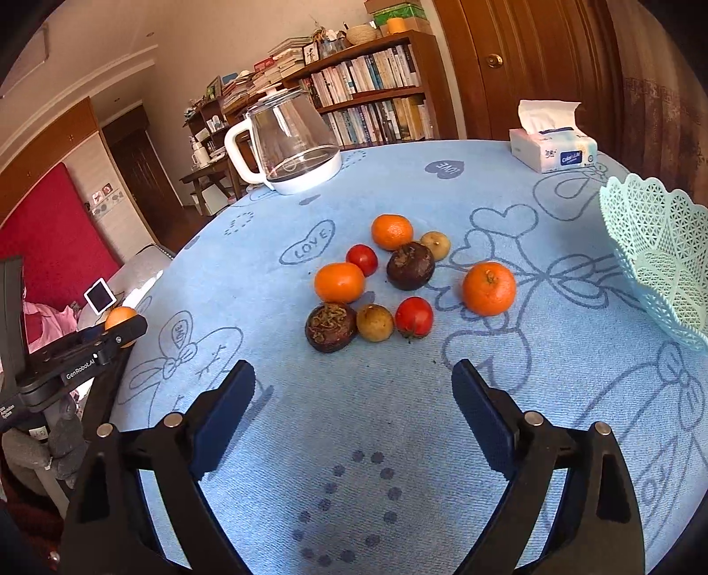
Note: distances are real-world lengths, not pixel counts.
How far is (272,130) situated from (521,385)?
0.488 metres

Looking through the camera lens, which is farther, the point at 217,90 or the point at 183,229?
the point at 183,229

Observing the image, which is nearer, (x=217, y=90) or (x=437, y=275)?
(x=437, y=275)

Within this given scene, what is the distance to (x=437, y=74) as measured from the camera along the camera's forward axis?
33.87 inches

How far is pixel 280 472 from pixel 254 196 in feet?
1.623

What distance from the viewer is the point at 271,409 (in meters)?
0.175

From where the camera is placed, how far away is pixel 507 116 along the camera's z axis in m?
0.885

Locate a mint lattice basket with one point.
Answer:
(663, 252)

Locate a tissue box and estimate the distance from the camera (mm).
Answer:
(553,148), 258 mm

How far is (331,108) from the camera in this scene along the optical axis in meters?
1.192

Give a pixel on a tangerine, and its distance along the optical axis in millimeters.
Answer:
[489,288], 160 millimeters

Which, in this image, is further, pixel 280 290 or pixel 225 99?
pixel 225 99

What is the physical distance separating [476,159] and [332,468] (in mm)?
437

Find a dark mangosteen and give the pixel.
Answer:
(330, 327)

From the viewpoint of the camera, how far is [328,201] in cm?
37.9

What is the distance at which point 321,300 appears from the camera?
0.241m

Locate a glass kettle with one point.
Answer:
[290, 141]

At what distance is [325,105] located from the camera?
123.6 centimetres

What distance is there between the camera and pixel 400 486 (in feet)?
0.381

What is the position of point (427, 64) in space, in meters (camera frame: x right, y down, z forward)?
(0.313, -0.923, 0.796)

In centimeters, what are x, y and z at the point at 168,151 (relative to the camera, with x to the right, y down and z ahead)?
(-301.0, -227.0, 330.5)

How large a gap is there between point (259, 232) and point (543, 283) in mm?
358

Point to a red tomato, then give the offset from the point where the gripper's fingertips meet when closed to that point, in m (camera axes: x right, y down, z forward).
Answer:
[413,317], offset (0.040, -0.018, 0.045)
